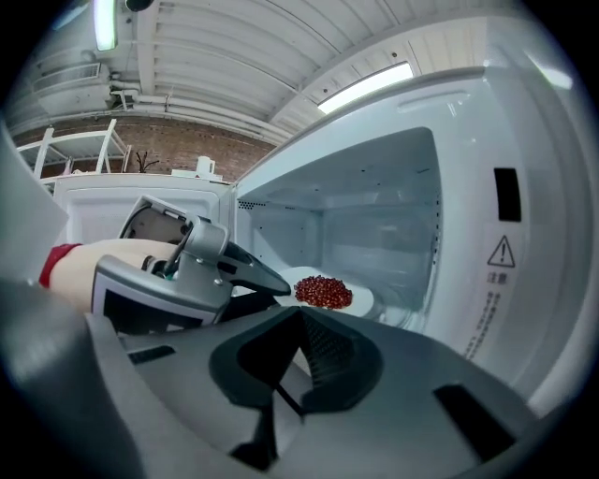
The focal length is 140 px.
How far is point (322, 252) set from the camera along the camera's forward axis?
0.424 m

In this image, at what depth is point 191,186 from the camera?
0.638ft

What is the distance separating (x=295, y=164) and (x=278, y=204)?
187mm

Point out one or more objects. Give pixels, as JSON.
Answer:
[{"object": "warning label", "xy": [500, 252]}, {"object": "beans", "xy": [322, 292]}, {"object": "plate", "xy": [362, 297]}]

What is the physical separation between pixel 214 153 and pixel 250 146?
24.64 inches

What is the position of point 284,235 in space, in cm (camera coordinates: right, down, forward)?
(-3.5, -0.4, 34.1)

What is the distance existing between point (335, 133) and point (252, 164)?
8.147ft

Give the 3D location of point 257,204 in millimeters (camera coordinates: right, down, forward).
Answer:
(-83, -65, 272)

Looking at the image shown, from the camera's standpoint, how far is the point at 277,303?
16.8 centimetres

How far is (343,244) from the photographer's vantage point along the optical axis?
1.262 ft

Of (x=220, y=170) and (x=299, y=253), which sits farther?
(x=220, y=170)

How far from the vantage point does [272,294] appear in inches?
6.30

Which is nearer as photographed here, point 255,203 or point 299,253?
point 255,203

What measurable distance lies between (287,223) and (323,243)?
141mm

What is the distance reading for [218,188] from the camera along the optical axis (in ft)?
0.739

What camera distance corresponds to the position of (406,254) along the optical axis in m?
0.268

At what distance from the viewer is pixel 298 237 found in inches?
14.67

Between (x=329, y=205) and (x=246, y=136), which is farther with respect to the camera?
(x=246, y=136)
